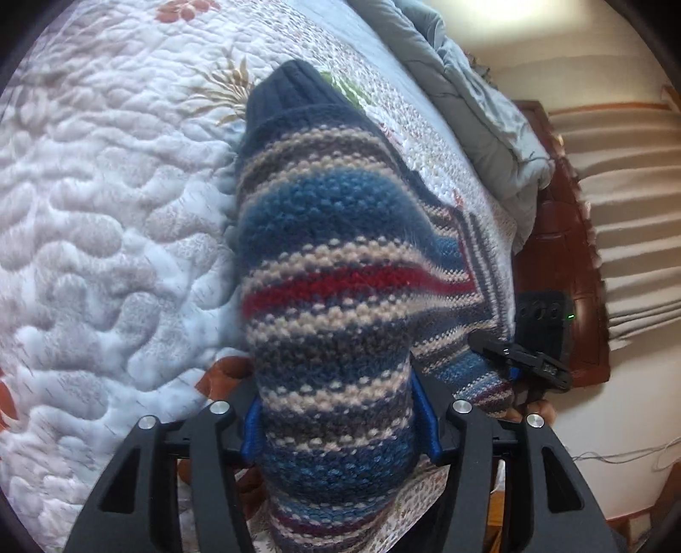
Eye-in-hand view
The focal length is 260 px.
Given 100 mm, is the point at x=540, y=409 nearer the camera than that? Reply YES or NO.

NO

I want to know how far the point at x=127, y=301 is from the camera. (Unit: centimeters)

I'd estimate 9.1 cm.

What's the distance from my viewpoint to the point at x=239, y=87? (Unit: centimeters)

That's 15.0 cm.

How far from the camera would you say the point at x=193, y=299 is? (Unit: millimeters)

Roughly 118 mm from the viewpoint.

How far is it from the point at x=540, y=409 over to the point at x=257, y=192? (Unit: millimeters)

Around 354 mm.

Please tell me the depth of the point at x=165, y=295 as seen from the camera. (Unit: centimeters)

Depth: 10.7 cm.

